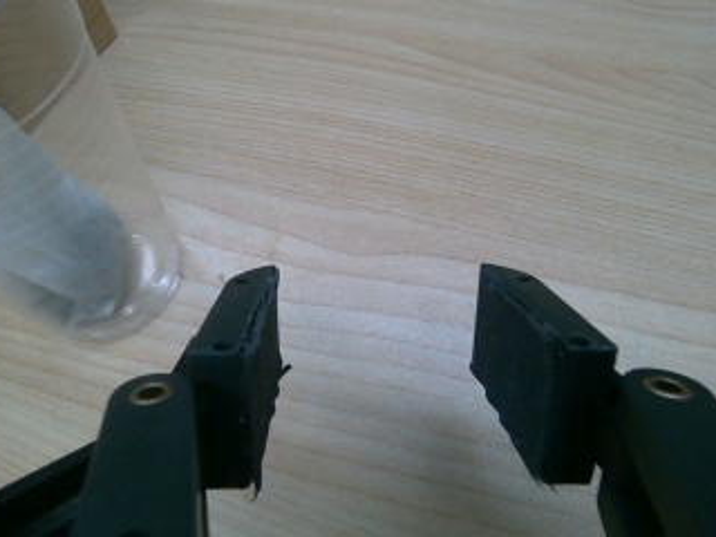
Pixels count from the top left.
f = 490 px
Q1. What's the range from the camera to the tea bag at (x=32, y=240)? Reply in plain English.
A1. I'd say 0.110 m.

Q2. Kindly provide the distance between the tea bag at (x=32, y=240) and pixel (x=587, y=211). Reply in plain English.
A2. The distance is about 0.158 m.

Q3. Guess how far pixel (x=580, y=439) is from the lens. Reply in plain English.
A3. Looks like 0.074 m.

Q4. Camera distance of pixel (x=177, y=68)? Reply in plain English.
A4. It's about 0.210 m away.

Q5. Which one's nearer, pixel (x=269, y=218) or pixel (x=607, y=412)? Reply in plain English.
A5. Pixel (x=607, y=412) is closest.

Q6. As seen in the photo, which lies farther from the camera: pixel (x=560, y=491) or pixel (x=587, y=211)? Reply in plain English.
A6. That would be pixel (x=587, y=211).

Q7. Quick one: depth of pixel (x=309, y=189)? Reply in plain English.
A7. That's 0.168 m.

